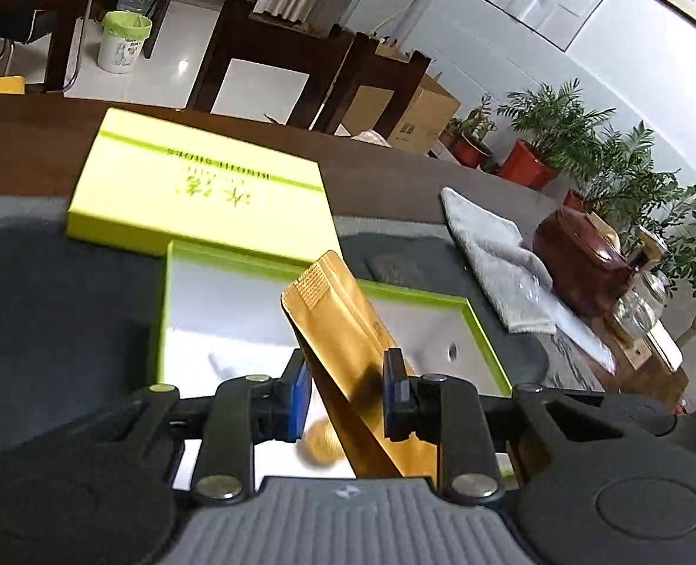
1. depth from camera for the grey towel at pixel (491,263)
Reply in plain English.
It's roughly 69.4 centimetres from the lens.
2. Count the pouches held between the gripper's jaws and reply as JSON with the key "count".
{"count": 1}
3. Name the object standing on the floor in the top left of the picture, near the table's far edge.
It is a small white trash bin with a green liner.
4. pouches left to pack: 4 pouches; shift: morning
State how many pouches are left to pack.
4 pouches
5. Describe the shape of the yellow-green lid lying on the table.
The yellow-green lid is rectangular and flat.
